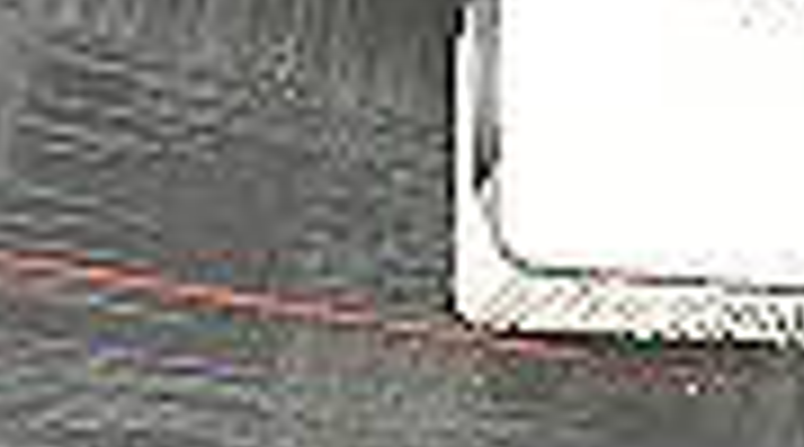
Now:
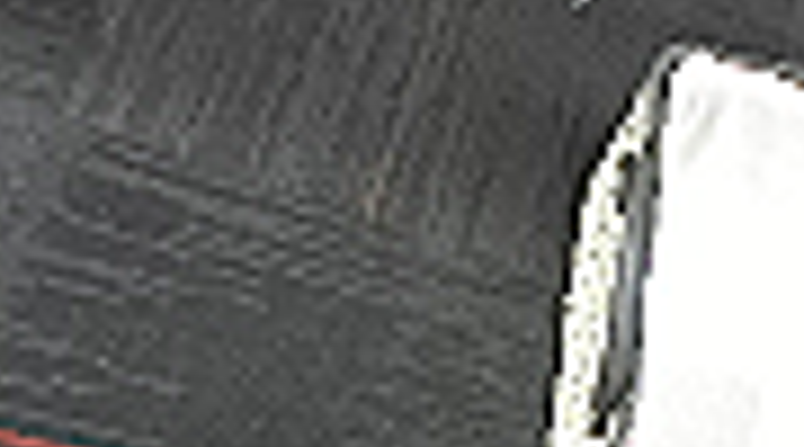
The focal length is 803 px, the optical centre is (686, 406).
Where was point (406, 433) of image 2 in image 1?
[340, 245]
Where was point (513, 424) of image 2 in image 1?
[424, 235]
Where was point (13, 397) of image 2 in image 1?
[25, 232]
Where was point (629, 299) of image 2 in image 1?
[485, 94]
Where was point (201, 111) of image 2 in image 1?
[136, 5]
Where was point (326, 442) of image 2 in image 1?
[279, 254]
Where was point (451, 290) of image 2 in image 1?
[360, 135]
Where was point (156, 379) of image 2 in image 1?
[134, 214]
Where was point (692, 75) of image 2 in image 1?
out of view
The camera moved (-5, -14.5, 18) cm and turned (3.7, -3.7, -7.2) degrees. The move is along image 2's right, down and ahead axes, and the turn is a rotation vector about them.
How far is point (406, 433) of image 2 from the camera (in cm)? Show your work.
In image 1: (340, 245)
Lens distortion: small
With the camera's turn undone = (340, 245) rotated by (-3.7, 3.7, 7.2) degrees = (422, 264)
Shift in y = 264 - 433 = -169 px
Pixels from centre = 264 - 406 = -142 px
Depth = (focal length * move down - pixels from centre * move ahead) / shift = (803 * (-14.5) - (-142) * 18) / (-169) = (-11643.5 - (-2556)) / (-169) = -9087.5 / (-169) = 53.8 cm
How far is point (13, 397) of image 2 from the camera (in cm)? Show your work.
In image 1: (25, 232)
Lens distortion: small
With the camera's turn undone = (25, 232) rotated by (-3.7, 3.7, 7.2) degrees = (138, 219)
Shift in y = 219 - 397 = -178 px
Pixels from centre = 219 - 406 = -187 px
Depth = (focal length * move down - pixels from centre * move ahead) / shift = (803 * (-14.5) - (-187) * 18) / (-178) = (-11643.5 - (-3366)) / (-178) = -8277.5 / (-178) = 46.5 cm
